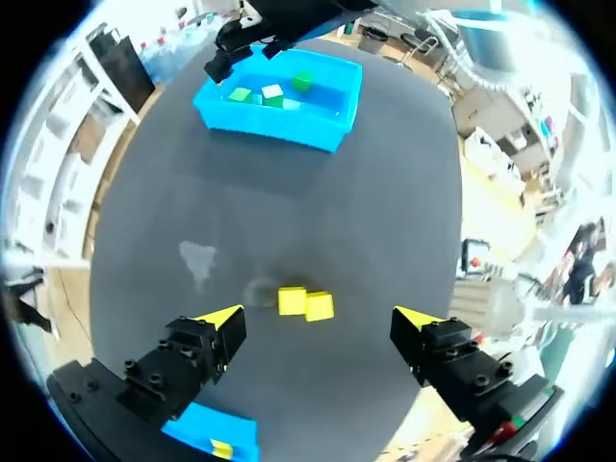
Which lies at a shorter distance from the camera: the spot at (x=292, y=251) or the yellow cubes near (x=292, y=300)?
yellow cubes near (x=292, y=300)
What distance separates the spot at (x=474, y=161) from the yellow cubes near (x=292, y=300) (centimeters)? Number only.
190.5
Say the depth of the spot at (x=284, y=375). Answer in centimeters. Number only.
24.3
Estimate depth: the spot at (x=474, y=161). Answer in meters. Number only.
1.296
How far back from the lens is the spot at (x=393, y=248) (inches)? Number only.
11.6
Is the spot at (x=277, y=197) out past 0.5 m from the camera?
No.
